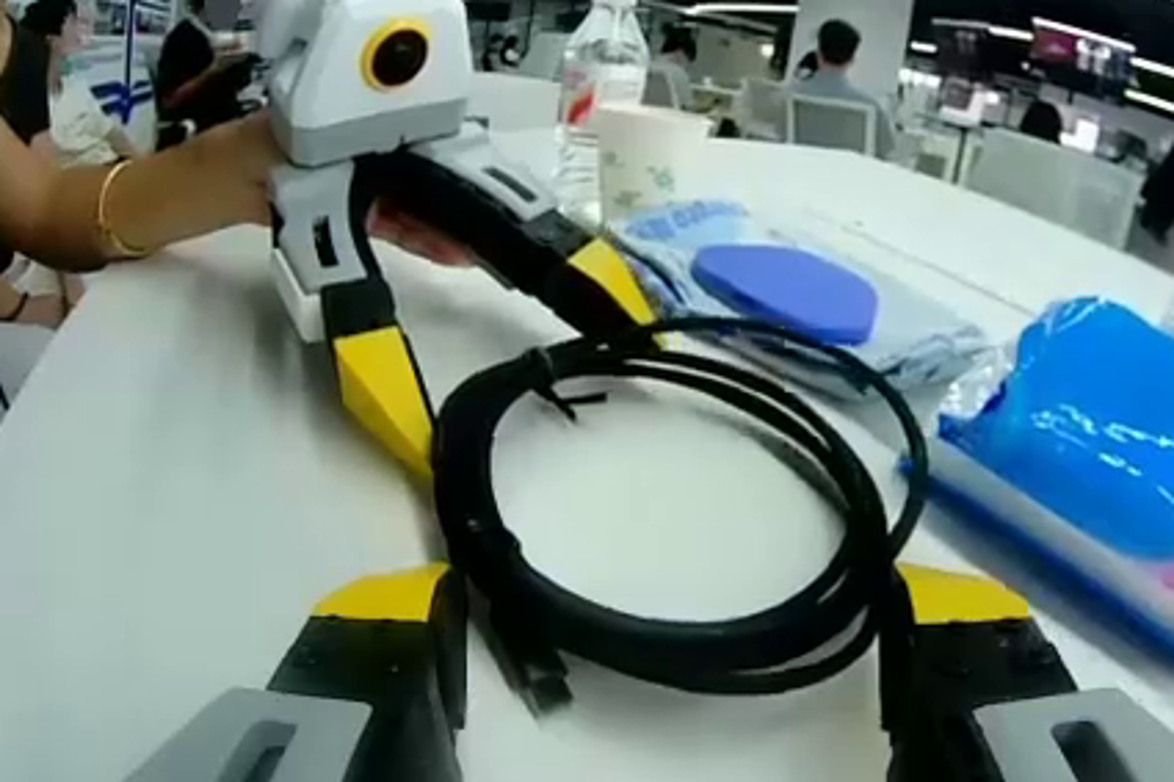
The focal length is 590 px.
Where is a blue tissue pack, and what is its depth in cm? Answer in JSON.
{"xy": [1095, 443], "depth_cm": 12.8}
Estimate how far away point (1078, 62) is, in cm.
282.9
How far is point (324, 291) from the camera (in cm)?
15.8
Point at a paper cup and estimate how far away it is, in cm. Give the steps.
Pixel: (647, 145)
Endpoints: (653, 109), (653, 205)
Size in the image = 205 - 109 = 96 px
Physical size ≈ 6.0 cm
Distance = focal length · physical size / size in the image = 590 · 6.0 / 96 = 36.9 cm
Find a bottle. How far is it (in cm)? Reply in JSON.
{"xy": [603, 70], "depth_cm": 38.5}
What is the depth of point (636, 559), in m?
0.14
